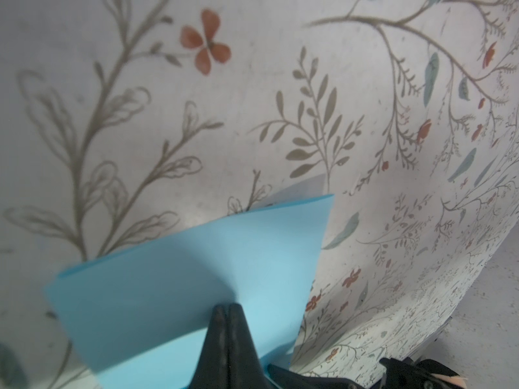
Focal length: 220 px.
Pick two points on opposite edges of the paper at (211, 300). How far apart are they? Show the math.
Physical size ≈ 10.9 cm
Endpoints: (68, 337), (315, 274)
Size in the image = √((315 − 68)² + (337 − 274)²) = 255 px
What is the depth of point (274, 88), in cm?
6.6
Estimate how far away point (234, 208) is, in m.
0.077
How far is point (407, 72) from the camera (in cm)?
9.2
